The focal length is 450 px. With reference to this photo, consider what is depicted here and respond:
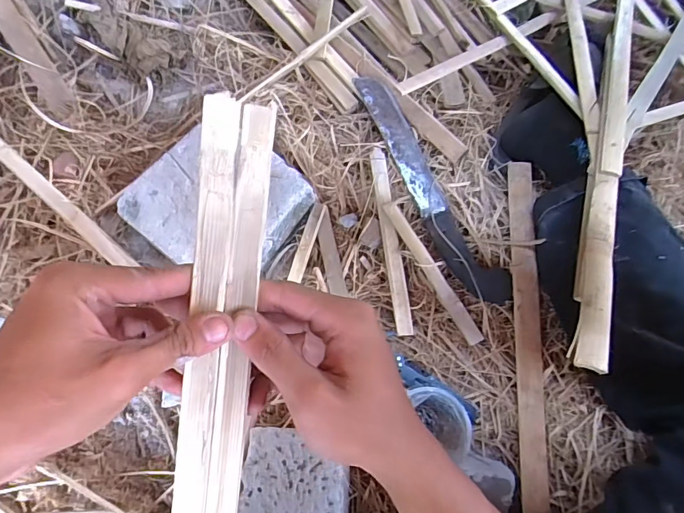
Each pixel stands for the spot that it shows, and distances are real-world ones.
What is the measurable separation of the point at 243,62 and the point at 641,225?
0.65 m

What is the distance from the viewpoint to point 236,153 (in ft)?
0.82

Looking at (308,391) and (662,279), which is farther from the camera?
(662,279)

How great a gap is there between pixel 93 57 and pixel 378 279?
64.6cm

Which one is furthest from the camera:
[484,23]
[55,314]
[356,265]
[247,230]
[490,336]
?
[484,23]

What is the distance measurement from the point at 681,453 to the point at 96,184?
0.79 meters

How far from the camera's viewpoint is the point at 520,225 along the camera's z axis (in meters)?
0.59

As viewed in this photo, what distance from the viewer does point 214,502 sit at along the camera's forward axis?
26.9 centimetres

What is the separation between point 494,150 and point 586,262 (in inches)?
10.57

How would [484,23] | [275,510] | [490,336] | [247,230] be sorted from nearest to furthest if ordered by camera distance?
1. [247,230]
2. [275,510]
3. [490,336]
4. [484,23]

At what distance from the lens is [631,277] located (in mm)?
484

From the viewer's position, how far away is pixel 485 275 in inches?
23.75

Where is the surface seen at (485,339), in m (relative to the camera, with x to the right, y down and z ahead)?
(0.181, 0.105, 0.563)

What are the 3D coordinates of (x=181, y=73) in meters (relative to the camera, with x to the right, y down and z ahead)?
(-0.281, -0.321, 0.783)

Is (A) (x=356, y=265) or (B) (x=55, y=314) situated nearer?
(B) (x=55, y=314)

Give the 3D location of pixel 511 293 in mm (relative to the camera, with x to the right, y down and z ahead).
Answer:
(216, 48, 570)

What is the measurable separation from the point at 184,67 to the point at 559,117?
0.61 meters

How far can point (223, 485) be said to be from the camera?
0.27 m

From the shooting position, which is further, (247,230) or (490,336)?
(490,336)

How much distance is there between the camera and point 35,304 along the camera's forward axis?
0.699ft

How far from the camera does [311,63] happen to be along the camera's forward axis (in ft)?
2.39

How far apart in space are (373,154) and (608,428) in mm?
453

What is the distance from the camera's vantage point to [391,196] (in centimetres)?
63.3
